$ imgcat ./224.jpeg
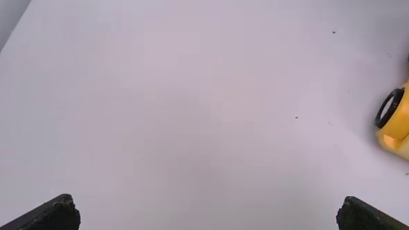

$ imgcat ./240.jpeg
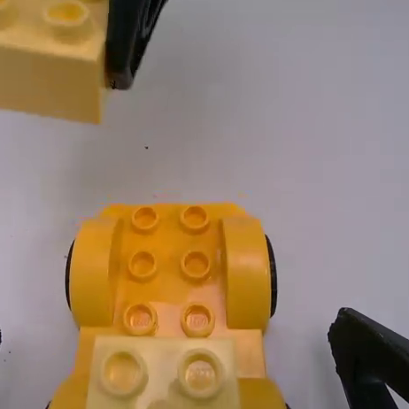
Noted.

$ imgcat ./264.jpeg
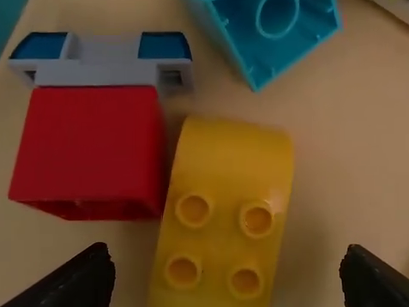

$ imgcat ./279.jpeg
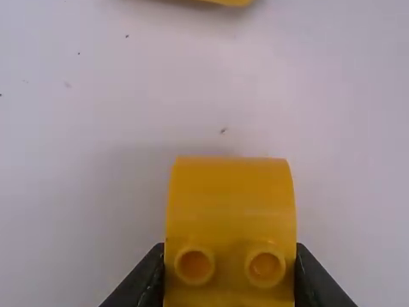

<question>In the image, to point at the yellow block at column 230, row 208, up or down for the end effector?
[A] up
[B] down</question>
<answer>A</answer>
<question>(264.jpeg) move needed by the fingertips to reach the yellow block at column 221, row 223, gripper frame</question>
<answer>0.0 inches left, 0.6 inches up, 0.1 inches back</answer>
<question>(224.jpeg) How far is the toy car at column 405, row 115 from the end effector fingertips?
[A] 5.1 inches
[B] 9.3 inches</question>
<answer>A</answer>
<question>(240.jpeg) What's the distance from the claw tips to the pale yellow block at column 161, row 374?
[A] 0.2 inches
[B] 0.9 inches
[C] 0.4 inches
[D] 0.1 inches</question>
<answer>B</answer>
